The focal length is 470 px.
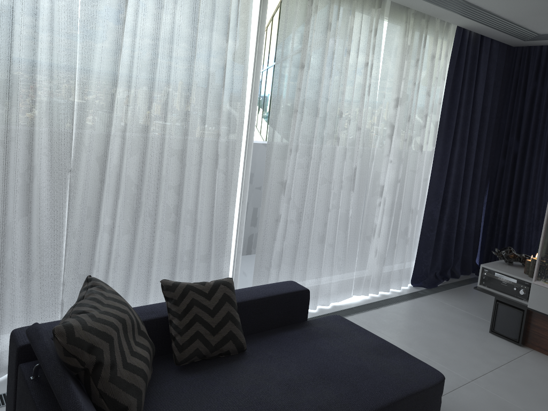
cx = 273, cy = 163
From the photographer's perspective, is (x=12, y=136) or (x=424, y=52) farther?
(x=424, y=52)

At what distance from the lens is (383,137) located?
409 cm

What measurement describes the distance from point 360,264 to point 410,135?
124cm

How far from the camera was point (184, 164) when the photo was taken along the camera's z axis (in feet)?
9.68

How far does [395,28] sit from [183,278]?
2.64 m

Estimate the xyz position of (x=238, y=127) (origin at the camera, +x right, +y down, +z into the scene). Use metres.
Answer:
(-0.24, -0.24, 3.21)

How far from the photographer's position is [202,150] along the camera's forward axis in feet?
10.00

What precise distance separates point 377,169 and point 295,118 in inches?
44.4

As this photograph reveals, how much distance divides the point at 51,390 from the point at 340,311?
2.57 meters

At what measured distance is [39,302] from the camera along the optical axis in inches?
102

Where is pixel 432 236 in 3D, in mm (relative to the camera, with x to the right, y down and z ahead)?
(1584, 734, 4718)

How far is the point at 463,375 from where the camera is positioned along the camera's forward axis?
307 centimetres

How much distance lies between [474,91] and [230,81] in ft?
9.60

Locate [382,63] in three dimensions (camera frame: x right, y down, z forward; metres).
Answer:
(0.91, -0.83, 3.95)

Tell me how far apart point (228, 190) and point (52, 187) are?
3.69ft

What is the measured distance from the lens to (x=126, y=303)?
2.06 metres

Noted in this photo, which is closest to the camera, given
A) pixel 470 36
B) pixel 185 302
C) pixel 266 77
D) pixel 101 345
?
pixel 101 345

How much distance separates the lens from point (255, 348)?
2.47 meters

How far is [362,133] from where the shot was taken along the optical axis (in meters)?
3.91

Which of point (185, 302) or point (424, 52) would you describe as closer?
point (185, 302)

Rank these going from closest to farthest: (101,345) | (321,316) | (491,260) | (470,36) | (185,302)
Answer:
(101,345)
(185,302)
(321,316)
(470,36)
(491,260)

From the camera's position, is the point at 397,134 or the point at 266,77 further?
the point at 397,134

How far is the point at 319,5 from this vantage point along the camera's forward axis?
3473mm
